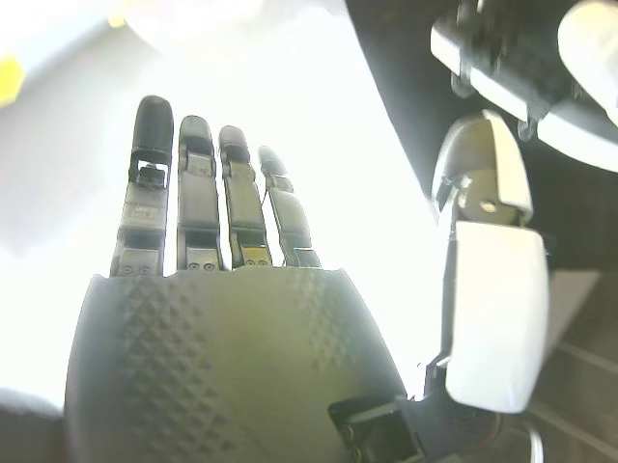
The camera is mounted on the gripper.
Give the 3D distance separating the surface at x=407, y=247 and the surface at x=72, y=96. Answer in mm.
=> 429 mm
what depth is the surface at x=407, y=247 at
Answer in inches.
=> 18.1 in
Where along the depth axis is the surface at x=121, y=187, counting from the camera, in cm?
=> 29.2 cm
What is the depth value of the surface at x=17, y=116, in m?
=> 0.246 m
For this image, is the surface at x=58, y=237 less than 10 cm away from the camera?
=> No
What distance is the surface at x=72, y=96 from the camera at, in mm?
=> 261 mm
